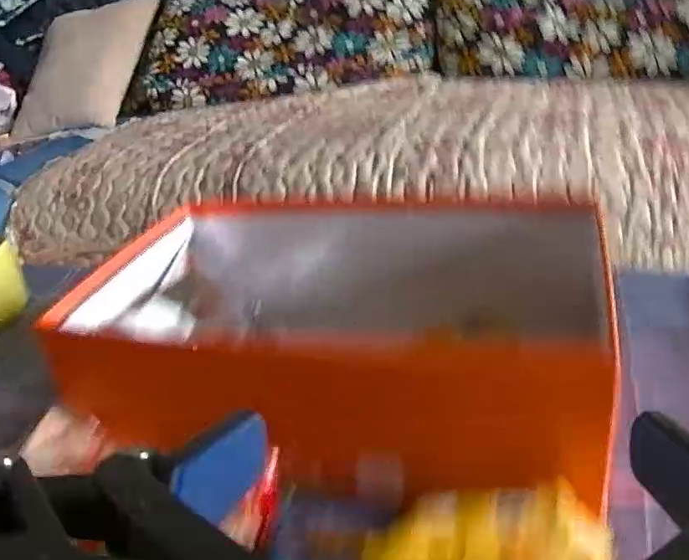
The distance of the nubbly beige throw at (439, 155) from the yellow crinkly bag at (490, 536) is about 71.4 cm.
The distance of pixel (370, 370) from pixel (372, 517) is about 8.0 cm.
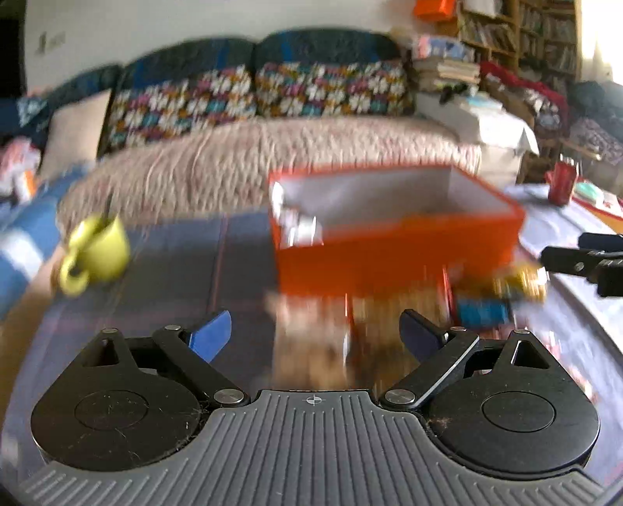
The distance of the red can at (563, 183) from the glossy yellow-green mug at (97, 253) is about 91.3 cm.
The distance of the orange box at (397, 253) from pixel (423, 92) is about 131.1 cm.
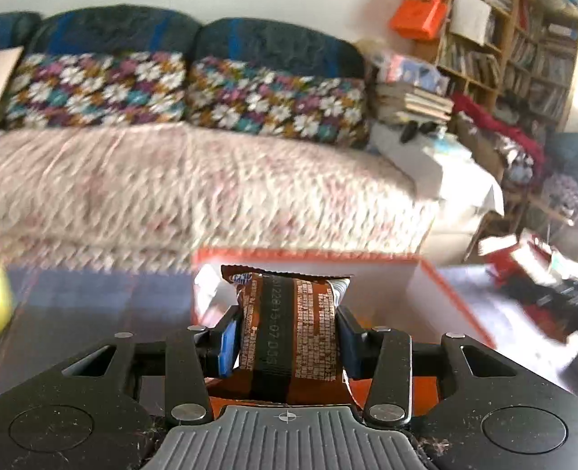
The distance of pixel (101, 404) from pixel (400, 166) is about 123.7 cm.
The distance of pixel (509, 105) from the orange-rimmed white box at (452, 296) is about 230.3 cm.
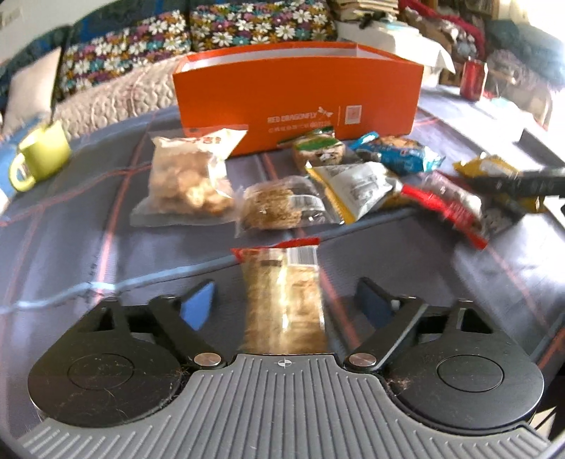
The distance of the white-and-yellow sachet at (357, 187) from the green-label pack at (320, 150) is about 6.5 cm.
The distance of the open orange box at (300, 102) from the plaid cloth at (88, 254) is about 25.3 cm.
